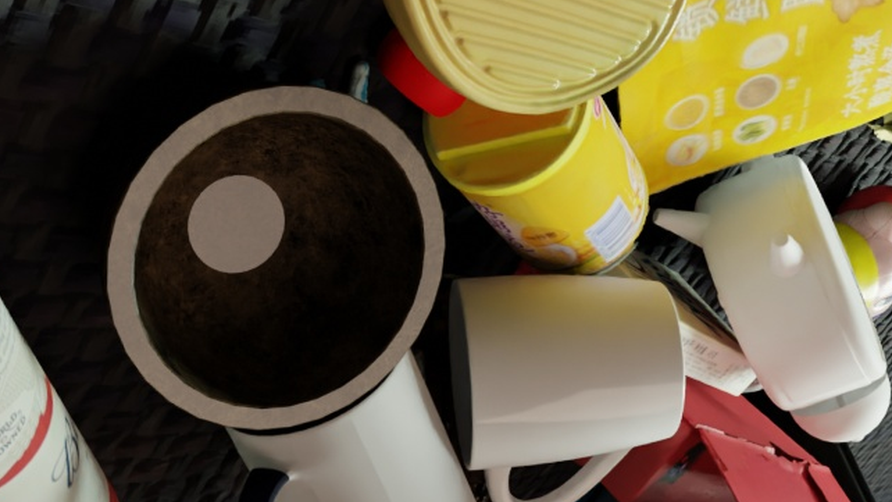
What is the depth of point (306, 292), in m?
0.43
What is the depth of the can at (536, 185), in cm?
52.1
